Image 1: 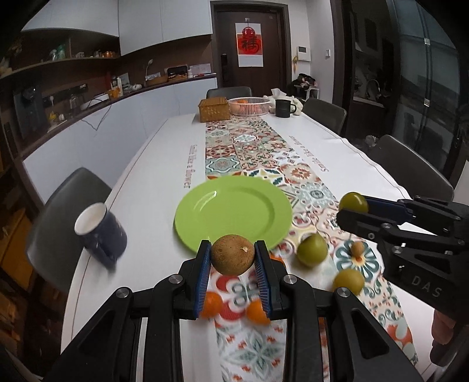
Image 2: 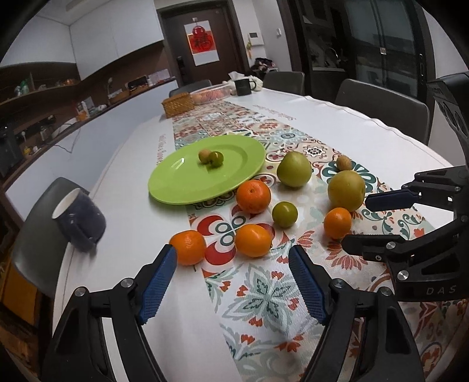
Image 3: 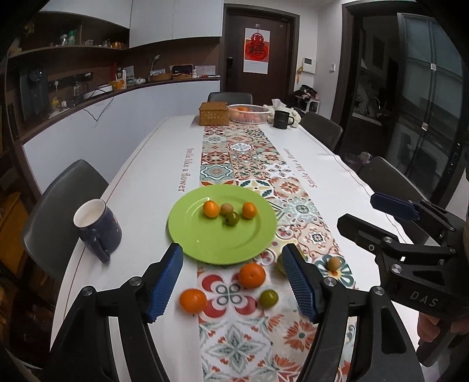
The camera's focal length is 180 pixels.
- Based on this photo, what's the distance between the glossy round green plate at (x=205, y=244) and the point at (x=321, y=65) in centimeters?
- 248.6 centimetres
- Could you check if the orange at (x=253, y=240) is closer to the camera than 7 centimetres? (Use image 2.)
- No
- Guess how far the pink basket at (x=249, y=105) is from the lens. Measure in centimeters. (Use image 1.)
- 88.6 centimetres
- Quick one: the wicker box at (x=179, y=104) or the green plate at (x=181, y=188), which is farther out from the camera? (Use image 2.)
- The wicker box
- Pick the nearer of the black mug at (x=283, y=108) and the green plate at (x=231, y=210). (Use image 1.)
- The green plate
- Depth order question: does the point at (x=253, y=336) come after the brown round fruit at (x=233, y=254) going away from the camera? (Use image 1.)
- Yes
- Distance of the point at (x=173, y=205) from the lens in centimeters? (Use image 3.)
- 41.5 centimetres
